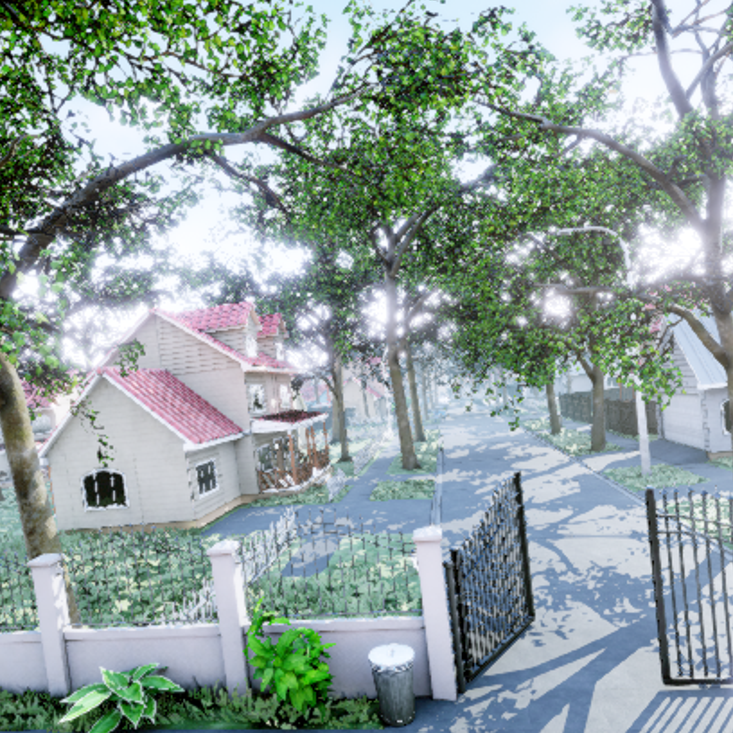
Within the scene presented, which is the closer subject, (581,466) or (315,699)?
(315,699)

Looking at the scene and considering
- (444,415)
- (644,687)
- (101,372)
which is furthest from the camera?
(444,415)

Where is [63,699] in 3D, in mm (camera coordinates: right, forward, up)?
(-4824, 8383, -5328)

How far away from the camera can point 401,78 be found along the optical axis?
11.7 metres

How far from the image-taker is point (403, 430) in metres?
32.2

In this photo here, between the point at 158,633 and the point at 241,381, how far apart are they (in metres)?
17.9

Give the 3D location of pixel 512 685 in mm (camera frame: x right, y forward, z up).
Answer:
(2257, 8601, -4991)

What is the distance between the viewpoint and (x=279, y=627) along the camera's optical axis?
28.8 ft

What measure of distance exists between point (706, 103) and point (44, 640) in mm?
18264

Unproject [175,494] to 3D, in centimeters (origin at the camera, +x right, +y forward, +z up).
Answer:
(-745, 2147, -508)

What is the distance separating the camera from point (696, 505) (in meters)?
18.1

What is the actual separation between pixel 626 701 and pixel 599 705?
0.39 m

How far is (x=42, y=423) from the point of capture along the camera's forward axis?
47.9m

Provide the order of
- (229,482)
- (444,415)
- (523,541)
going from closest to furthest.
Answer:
1. (523,541)
2. (229,482)
3. (444,415)

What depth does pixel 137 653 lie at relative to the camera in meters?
9.10

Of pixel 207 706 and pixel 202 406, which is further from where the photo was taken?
pixel 202 406

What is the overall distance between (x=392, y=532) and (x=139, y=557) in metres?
8.03

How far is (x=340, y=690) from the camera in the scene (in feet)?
28.4

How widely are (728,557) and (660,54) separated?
35.9ft

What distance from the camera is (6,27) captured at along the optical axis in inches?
355

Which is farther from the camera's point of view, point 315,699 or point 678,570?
point 678,570

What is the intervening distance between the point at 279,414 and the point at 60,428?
11.2 m

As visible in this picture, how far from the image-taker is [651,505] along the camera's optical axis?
8.25 m
